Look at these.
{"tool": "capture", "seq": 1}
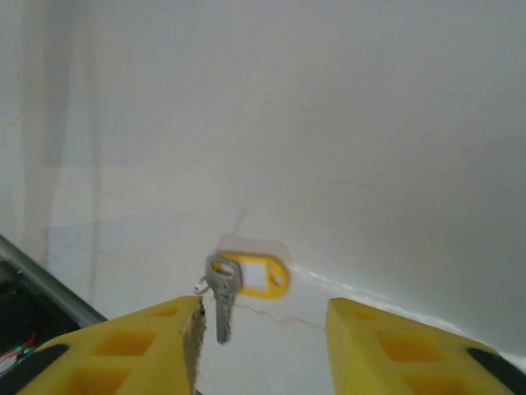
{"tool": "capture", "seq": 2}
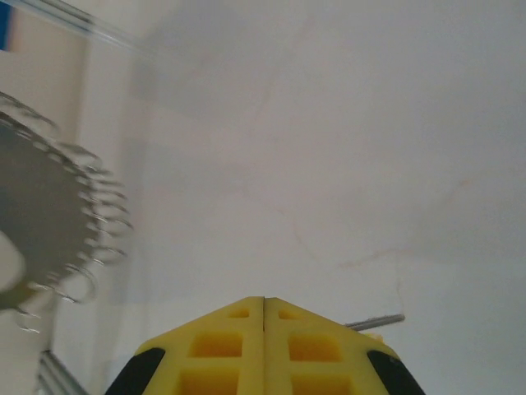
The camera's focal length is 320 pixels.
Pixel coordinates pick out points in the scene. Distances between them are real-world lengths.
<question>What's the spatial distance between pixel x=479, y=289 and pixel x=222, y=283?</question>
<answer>0.189 metres</answer>
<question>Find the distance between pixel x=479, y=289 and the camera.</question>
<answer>0.148 metres</answer>
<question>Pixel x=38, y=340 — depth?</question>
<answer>0.652 metres</answer>
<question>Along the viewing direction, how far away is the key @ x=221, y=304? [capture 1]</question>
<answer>0.179 metres</answer>
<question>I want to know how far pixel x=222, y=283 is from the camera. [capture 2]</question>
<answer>0.278 metres</answer>
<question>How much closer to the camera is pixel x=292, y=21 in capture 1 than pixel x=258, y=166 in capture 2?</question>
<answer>0.120 metres</answer>
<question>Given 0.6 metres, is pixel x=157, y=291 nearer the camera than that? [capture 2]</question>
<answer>Yes</answer>
